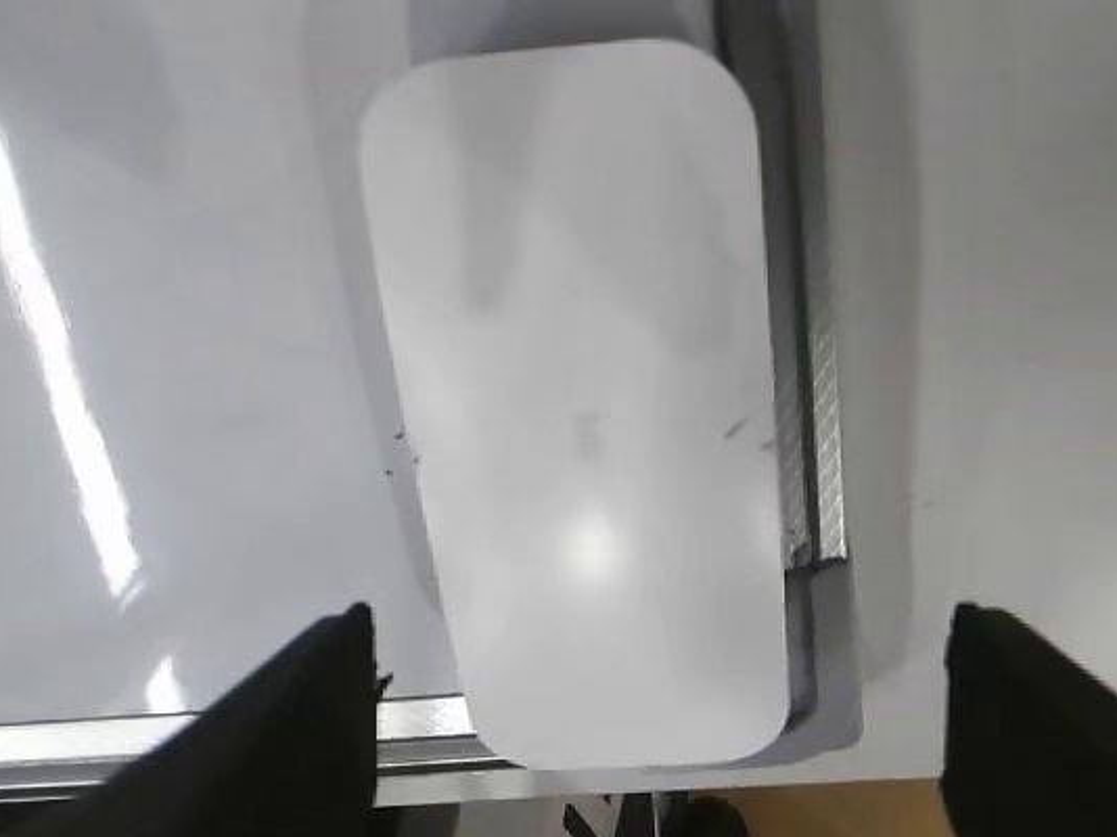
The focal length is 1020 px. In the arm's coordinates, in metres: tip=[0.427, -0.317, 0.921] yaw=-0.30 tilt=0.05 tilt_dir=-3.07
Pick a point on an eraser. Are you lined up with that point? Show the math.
Eraser: at (580, 400)
Going straight down, the gripper lands at: (666, 470)
Error right in the picture: about -0.015 m
Error up in the picture: about 0.011 m
Picture right, in the arm's axes = (cos(yaw), sin(yaw)) = (cos(-0.30), sin(-0.30)) = (0.955, -0.296)
Picture up, in the arm's axes = (-sin(yaw), cos(yaw)) = (0.296, 0.955)
Move = error right * picture right + error up * picture up = -0.015 * (0.955, -0.296) + 0.011 * (0.296, 0.955) = (-0.011, 0.015) m
Target = tip + move = (0.427, -0.317) + (-0.011, 0.015) = (0.416, -0.302) m
Distance to move = sqrt((-0.011)^2 + 0.015^2) = 0.019 m
Lined up (within 0.02 m)? 0.019 < 0.02, so yes
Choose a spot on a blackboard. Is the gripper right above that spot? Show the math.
Blackboard: at (183, 314)
Going straight down, the gripper lands at: (666, 470)
Error right in the picture: about -0.094 m
Error up in the picture: about 0.014 m
Picture right, in the arm's axes = (cos(yaw), sin(yaw)) = (cos(-0.30), sin(-0.30)) = (0.955, -0.296)
Picture up, in the arm's axes = (-sin(yaw), cos(yaw)) = (0.296, 0.955)
Move = error right * picture right + error up * picture up = -0.094 * (0.955, -0.296) + 0.014 * (0.296, 0.955) = (-0.086, 0.041) m
Target = tip + move = (0.427, -0.317) + (-0.086, 0.041) = (0.341, -0.276) m
Distance to move = sqrt((-0.086)^2 + 0.041^2) = 0.095 m
Lined up (within 0.02 m)? 0.095 >= 0.02, so no
